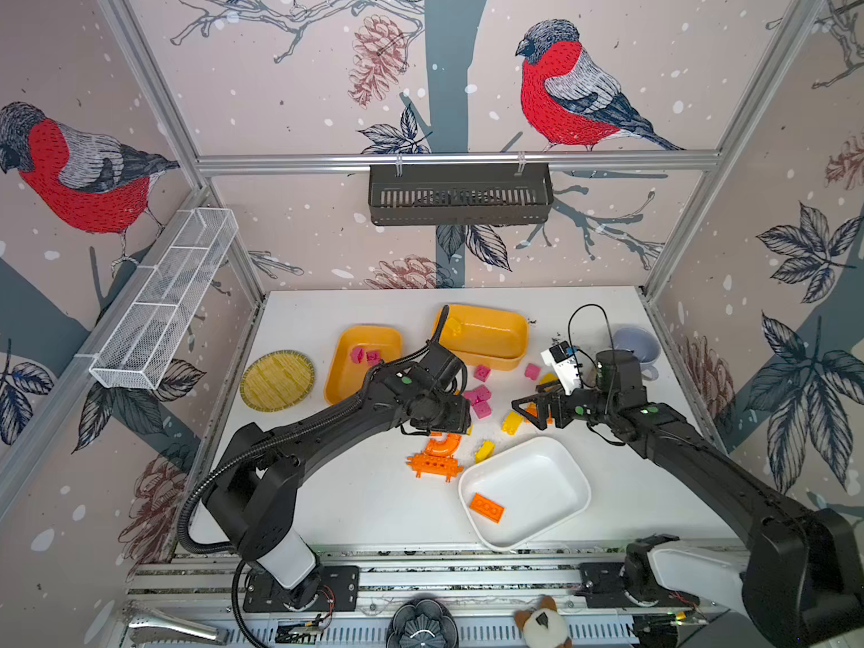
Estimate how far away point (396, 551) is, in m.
0.81
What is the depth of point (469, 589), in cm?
75.5
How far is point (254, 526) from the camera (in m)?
0.43
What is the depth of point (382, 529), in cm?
83.2
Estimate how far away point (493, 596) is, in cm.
74.0
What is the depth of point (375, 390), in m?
0.59
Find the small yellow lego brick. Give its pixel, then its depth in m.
(485, 451), 0.901 m
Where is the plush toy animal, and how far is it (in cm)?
(544, 629), 67.7 cm
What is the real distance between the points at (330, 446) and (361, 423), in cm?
13.1
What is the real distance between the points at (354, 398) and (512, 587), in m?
0.50
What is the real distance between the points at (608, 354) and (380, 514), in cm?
54.6
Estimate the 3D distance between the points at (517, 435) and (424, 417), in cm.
34.0
